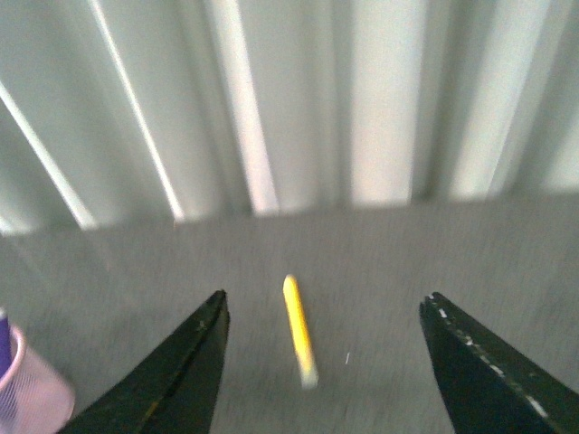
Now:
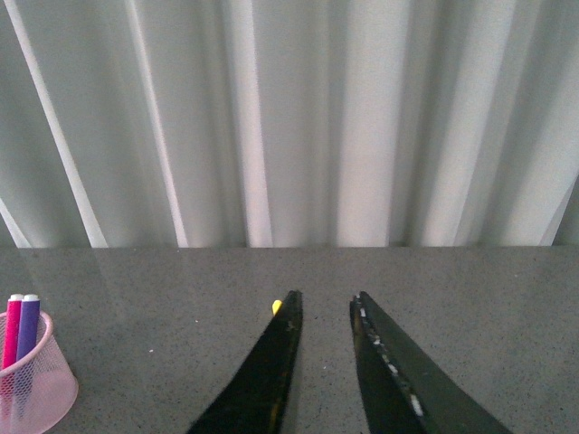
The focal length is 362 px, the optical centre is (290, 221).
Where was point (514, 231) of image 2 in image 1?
[560, 171]
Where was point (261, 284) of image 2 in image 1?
[268, 257]
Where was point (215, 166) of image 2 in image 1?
[203, 124]
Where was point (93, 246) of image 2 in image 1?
[80, 226]
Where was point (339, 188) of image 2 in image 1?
[351, 137]
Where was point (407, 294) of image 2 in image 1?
[437, 258]
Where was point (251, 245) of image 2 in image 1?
[254, 210]
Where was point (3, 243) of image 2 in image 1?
out of view
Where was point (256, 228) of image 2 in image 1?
[258, 190]
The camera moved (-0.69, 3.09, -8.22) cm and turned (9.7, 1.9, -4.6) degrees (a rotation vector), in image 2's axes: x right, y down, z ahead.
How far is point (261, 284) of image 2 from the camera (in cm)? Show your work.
Same point in image 1: (268, 257)
Lens distortion: small
Corrected for the turn = (268, 257) rotated by (-9.7, -1.9, 4.6) degrees = (250, 318)
Shift in y = 318 − 284 = 34 px
Pixels from centre = 318 − 221 = 97 px
Depth = (focal length × move down − pixels from centre × move ahead) / shift = (362 × 3.09 − 97 × (-8.22)) / 34 = (1118.58 − (-797.34)) / 34 = 1915.92 / 34 = 56.4 cm
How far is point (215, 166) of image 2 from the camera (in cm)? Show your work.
Same point in image 1: (203, 124)
Lens distortion: small
Corrected for the turn = (203, 124) rotated by (-9.7, -1.9, 4.6) degrees = (199, 180)
Shift in x = 199 − 215 = -16 px
Pixels from centre = 199 − 290 = -91 px
Depth = (focal length × move right − pixels from centre × move ahead) / shift = (362 × (-0.69) − (-91) × (-8.22)) / (-16) = (-249.78 − 748.02) / (-16) = -997.8 / (-16) = 62.4 cm
